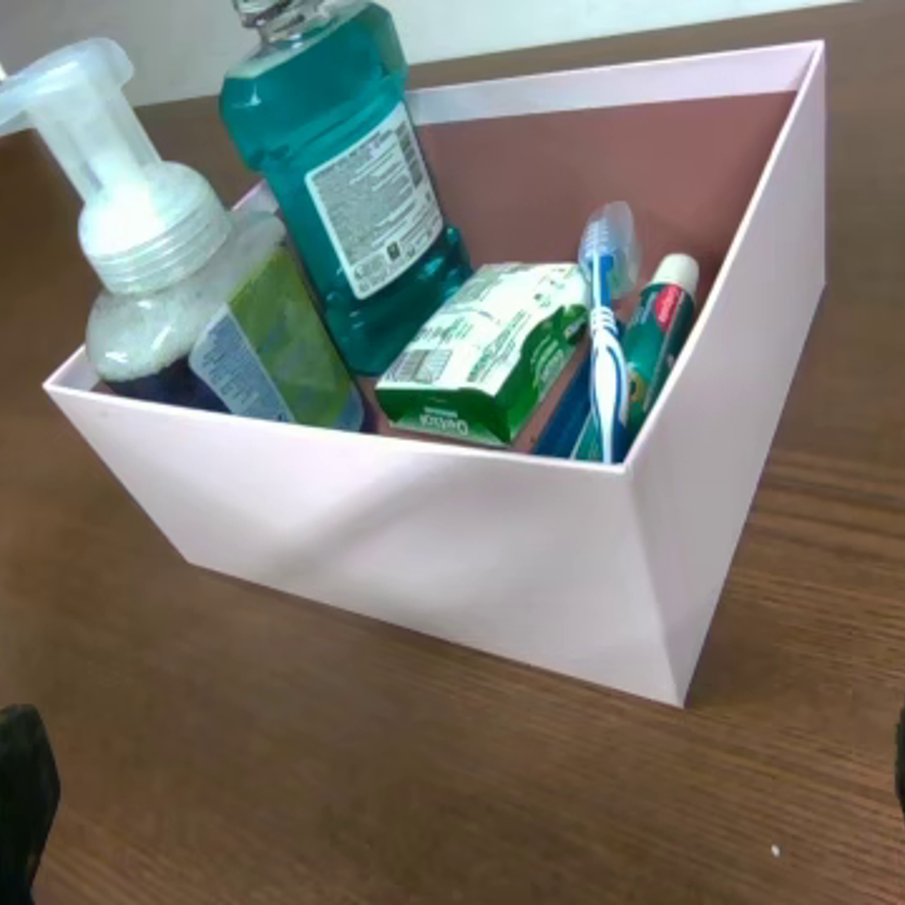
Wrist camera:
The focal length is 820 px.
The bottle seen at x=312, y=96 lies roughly 0.254 m from the fingertips.
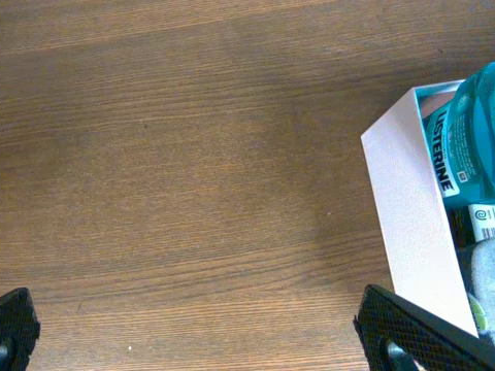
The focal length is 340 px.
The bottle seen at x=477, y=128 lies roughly 0.186 m from the fingertips.
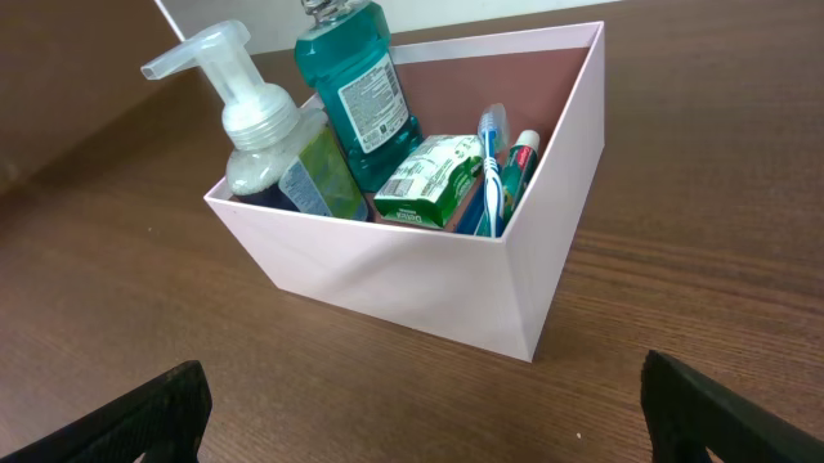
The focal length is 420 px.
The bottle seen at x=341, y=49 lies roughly 0.254 m from the fingertips.
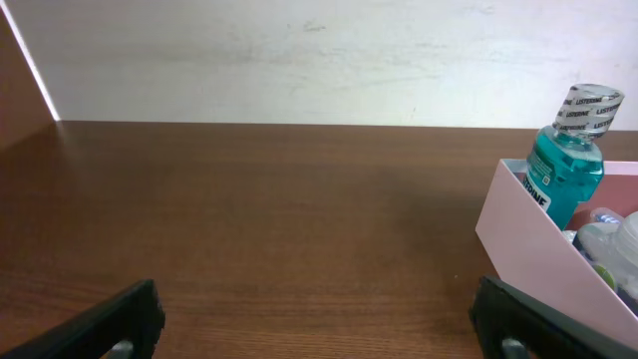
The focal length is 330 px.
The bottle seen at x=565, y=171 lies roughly 0.237 m from the fingertips.
